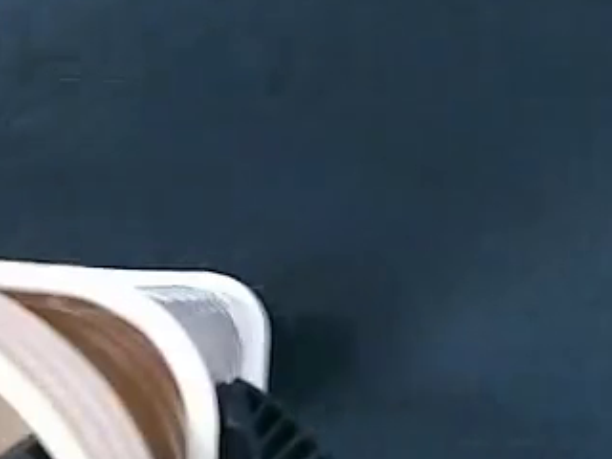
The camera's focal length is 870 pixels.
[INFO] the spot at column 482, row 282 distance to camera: 24.8 centimetres
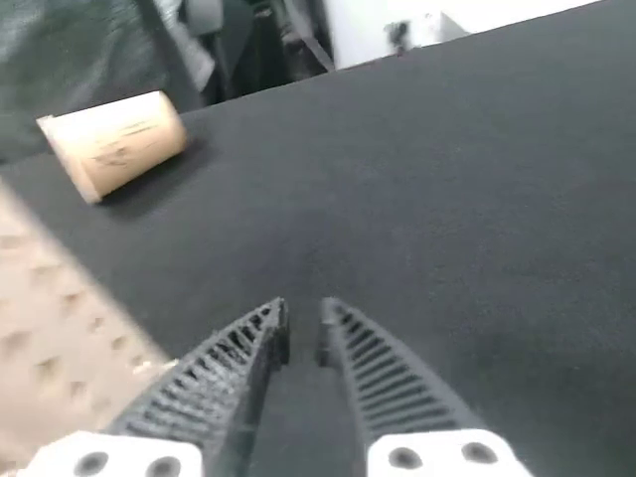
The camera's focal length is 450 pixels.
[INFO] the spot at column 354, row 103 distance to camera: 34.7 centimetres
